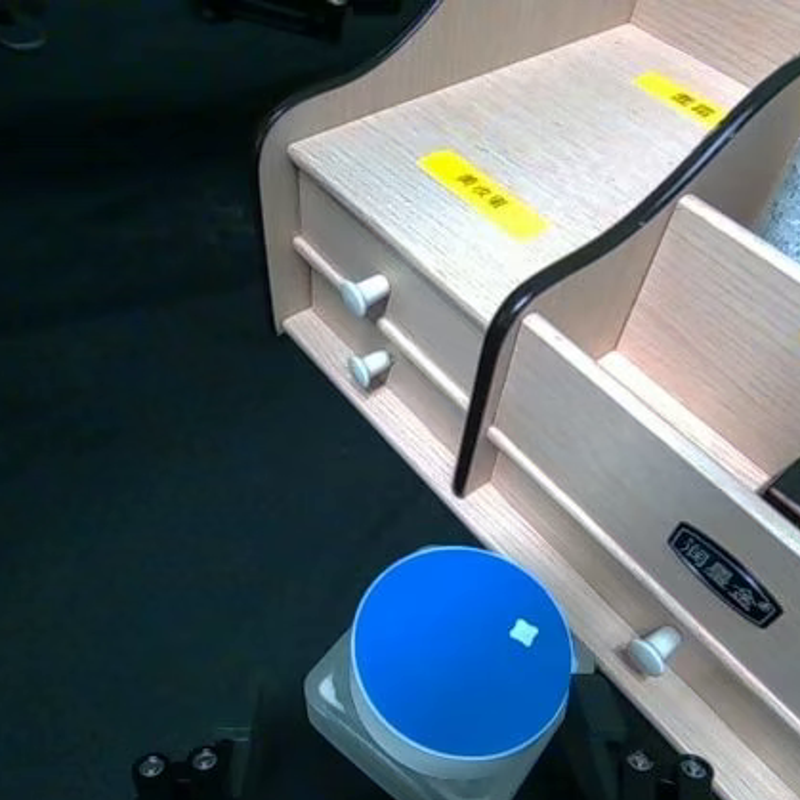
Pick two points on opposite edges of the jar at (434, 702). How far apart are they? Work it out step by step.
Physical span ≈ 6.8 cm
Opposite edges: (378, 785), (524, 571)
Span in the image = √((524 − 378)² + (785 − 571)²) = 259 px
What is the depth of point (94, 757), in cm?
21.5
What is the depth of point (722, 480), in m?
0.169
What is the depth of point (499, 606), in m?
0.190
